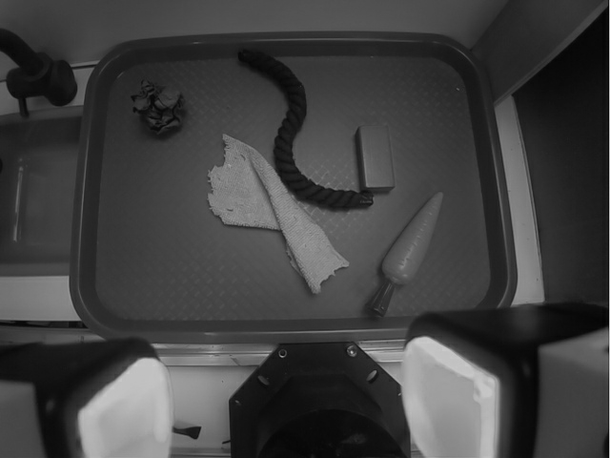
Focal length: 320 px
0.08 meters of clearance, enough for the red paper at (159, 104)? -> Yes
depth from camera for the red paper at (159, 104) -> 0.30 meters
